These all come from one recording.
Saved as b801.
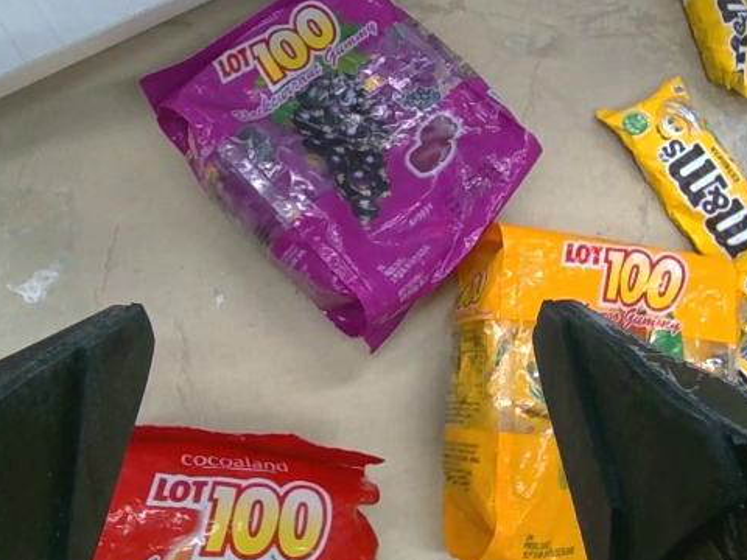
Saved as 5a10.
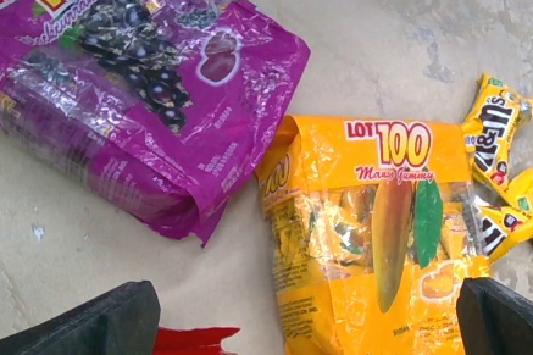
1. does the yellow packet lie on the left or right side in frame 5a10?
right
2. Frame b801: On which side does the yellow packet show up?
right
